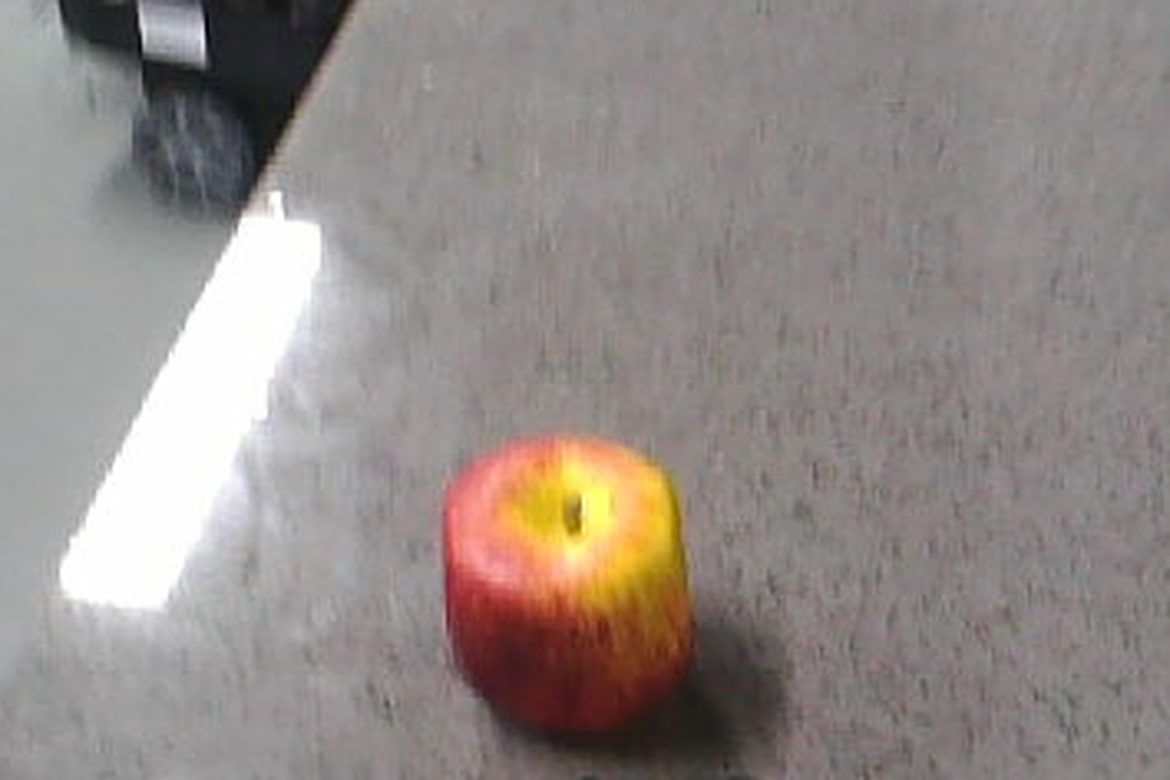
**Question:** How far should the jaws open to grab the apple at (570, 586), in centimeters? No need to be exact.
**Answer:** About 6 cm

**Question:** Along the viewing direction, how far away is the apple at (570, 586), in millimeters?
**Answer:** About 401 mm

